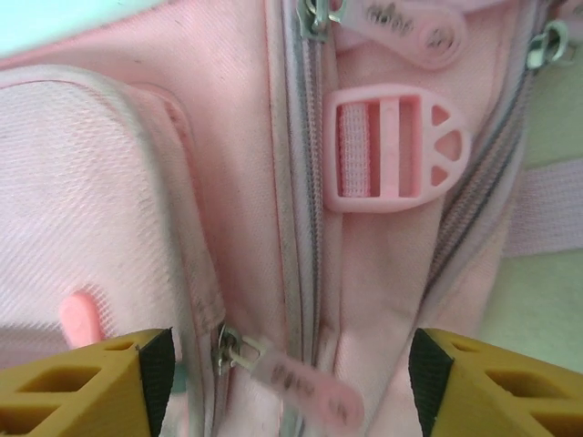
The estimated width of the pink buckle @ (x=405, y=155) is 0.040 m.
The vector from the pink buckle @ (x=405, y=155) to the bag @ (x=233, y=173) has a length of 0.050 m.
